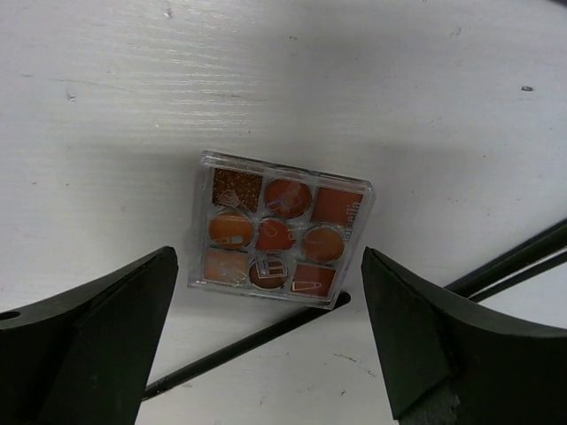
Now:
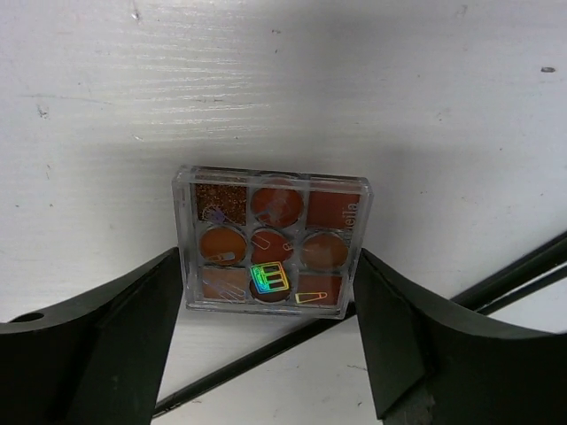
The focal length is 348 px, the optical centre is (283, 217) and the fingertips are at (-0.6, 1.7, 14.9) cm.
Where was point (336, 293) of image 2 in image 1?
[328, 284]
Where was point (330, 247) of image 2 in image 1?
[330, 241]
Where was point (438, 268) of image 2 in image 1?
[425, 264]
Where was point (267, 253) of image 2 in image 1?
[272, 240]
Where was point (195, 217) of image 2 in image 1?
[209, 200]
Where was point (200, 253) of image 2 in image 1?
[208, 235]
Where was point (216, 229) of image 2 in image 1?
[227, 214]
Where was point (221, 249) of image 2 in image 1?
[229, 232]
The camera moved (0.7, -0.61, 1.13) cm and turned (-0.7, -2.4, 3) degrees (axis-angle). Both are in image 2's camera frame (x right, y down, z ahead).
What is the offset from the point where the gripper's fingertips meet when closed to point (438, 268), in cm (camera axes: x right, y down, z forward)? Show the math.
In image 1: (425, 264)
Lens distortion: small, but the parallax is too slight for a reliable depth
Depth by eye: about 15.4 cm
Right of the camera = (x - centre x) * depth / focal length = (438 - 283) * 15.4 / 348 = 6.9 cm
Down from the camera = (y - centre y) * depth / focal length = (268 - 217) * 15.4 / 348 = 2.3 cm
Offset = (right, down, depth) - fingertips = (6.9, 2.3, 15.4) - (-0.6, 1.7, 14.9) = (7.5, 0.6, 0.5) cm
Between the fingers? no
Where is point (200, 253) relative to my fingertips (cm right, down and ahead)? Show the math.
In image 1: (208, 235)
Lens distortion: small
Without the rotation = (208, 235) rotated by (0.7, 2.4, -3) degrees = (224, 234)
Disparity in x = 224 - 200 = 24 px
Pixels from centre = 224 - 283 = -59 px
Depth = (focal length * move right - pixels from centre * move ahead) / disparity = (348 * 0.7 - (-59) * 1.13) / 24 = (243.6 - (-66.67)) / 24 = 310.27 / 24 = 12.9 cm
Right of the camera = (x - centre x) * depth / focal length = (200 - 283) * 12.9 / 348 = -3.1 cm
Down from the camera = (y - centre y) * depth / focal length = (253 - 217) * 12.9 / 348 = 1.3 cm
Offset = (right, down, depth) - fingertips = (-3.1, 1.3, 12.9) - (-0.6, 1.7, 14.9) = (-2.5, -0.4, -2.0) cm
Between the fingers? maybe
